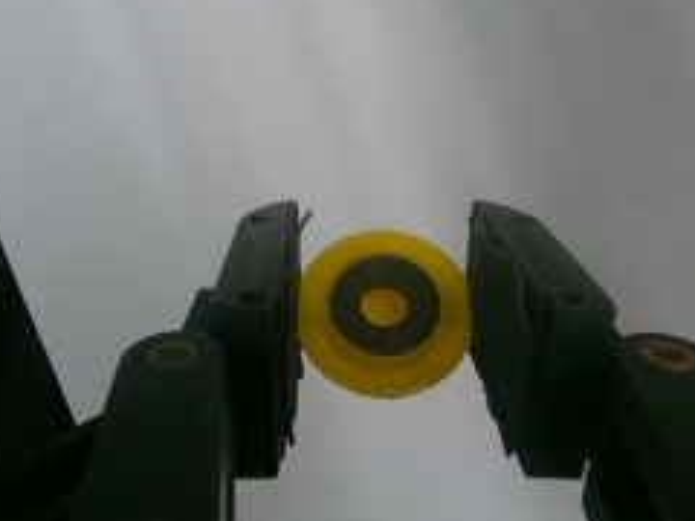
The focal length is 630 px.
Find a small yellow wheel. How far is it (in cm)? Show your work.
Pixel: (383, 319)
Opposite edges: (385, 233), (385, 397)
Span in the image = 397 - 233 = 164 px
Real span: about 2.3 cm
Depth = focal length * real span / span in the image = 630 * 2.3 / 164 = 8.8 cm
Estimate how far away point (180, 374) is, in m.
0.067
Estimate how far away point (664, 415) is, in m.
0.060
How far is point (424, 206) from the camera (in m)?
0.219
